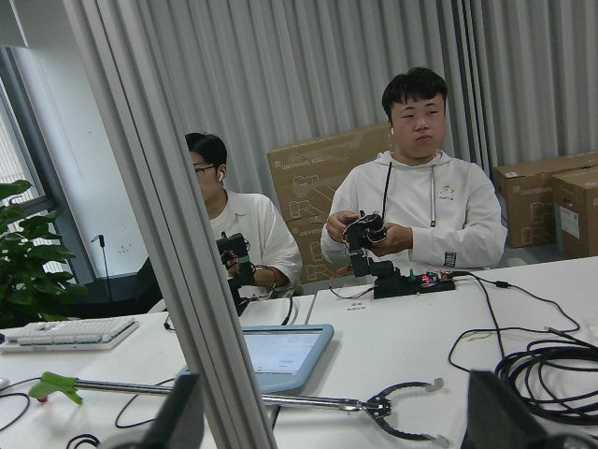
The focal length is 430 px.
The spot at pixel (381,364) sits 0.82 m from the camera.
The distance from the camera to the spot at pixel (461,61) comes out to 2.84 m.
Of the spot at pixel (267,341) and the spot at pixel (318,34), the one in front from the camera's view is the spot at pixel (267,341).
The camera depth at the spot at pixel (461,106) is 2.92 m.
